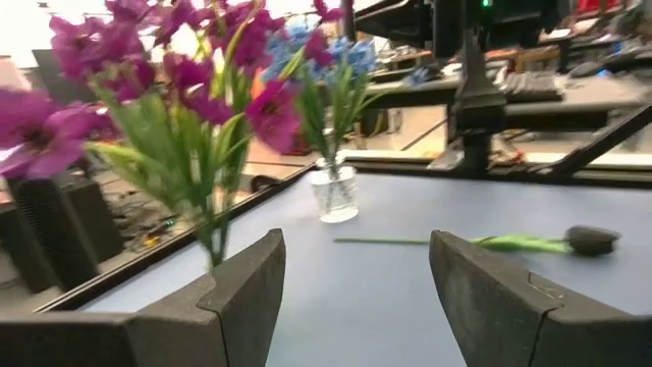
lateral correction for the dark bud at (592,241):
right
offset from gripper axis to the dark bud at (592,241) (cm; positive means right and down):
28, 12
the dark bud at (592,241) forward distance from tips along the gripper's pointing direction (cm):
22
